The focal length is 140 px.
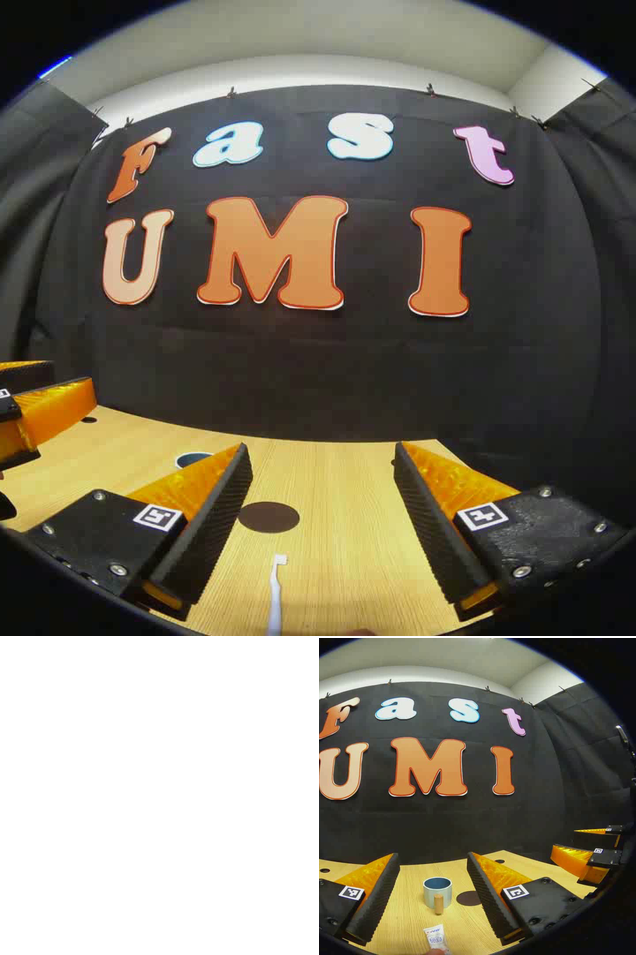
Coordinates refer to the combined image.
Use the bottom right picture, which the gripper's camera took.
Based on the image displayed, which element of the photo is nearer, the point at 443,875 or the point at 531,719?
the point at 443,875

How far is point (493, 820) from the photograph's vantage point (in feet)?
2.570

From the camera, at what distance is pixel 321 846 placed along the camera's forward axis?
0.374 metres

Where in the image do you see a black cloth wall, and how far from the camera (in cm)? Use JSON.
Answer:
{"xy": [433, 823], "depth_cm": 65.3}

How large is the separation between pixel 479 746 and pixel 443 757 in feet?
0.748

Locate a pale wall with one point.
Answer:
(424, 673)

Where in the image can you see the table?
[411,920]

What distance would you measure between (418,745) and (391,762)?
173mm

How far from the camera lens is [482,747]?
767mm

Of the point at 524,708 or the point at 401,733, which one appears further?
the point at 524,708

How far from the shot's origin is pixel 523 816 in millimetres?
867

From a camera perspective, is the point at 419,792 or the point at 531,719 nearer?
the point at 419,792

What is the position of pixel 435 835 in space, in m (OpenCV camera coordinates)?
(-0.200, 0.227, 0.659)

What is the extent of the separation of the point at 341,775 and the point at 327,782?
0.108 metres

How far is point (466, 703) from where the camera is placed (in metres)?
0.766

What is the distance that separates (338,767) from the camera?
448mm

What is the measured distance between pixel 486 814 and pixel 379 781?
1.925 ft

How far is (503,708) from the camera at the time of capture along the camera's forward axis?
832mm

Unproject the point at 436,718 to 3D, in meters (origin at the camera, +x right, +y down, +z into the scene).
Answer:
(-0.195, -0.513, 0.677)

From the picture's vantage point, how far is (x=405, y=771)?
0.600 m
